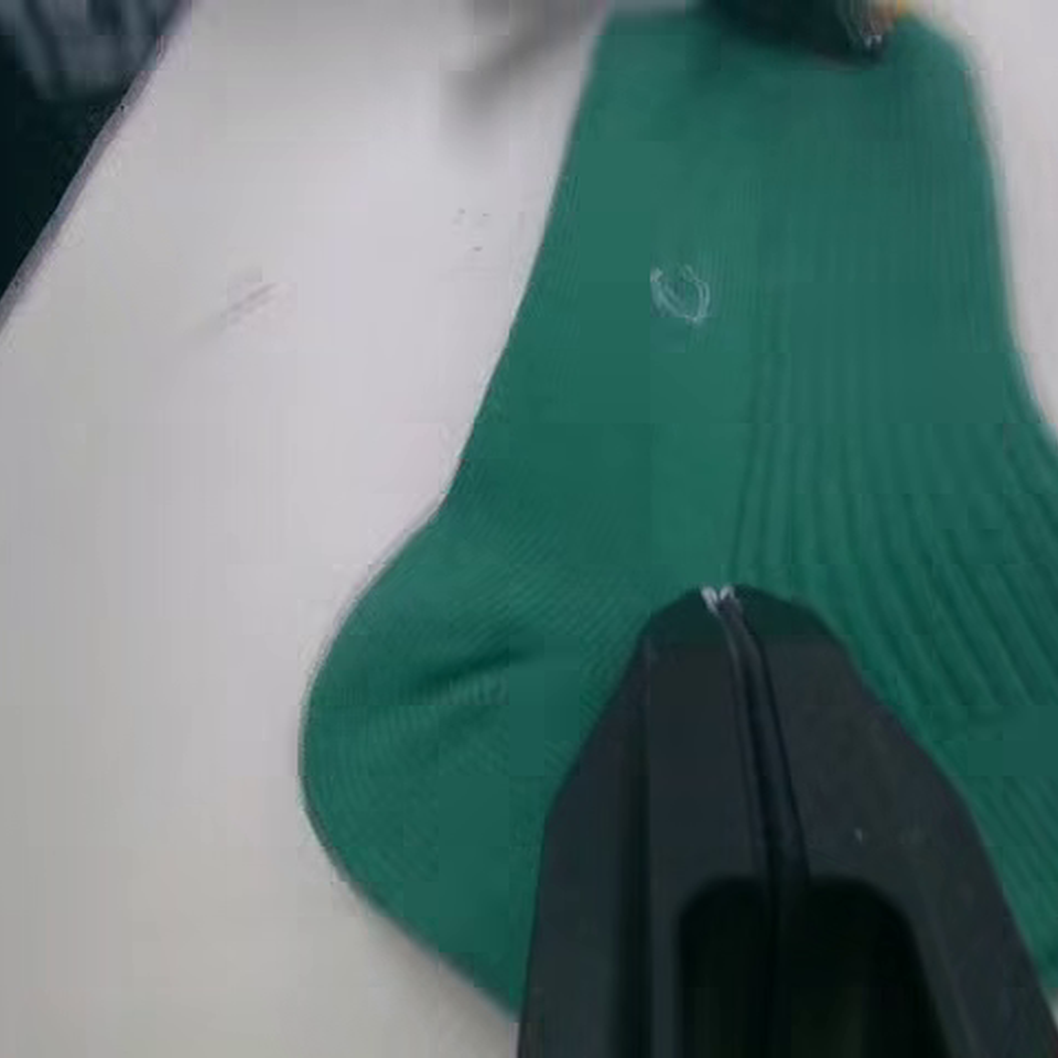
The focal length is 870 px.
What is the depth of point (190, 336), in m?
0.143
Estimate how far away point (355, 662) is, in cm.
9.9
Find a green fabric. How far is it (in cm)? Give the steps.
Pixel: (761, 384)
Endpoints: (305, 736), (1037, 414)
Size in the image = √((1037 − 305)² + (736 − 414)²) = 800 px
True size ≈ 10.7 cm
Distance from the camera = focal length × true size / size in the image = 870 × 10.7 / 800 = 11.6 cm
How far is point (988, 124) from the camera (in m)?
0.170
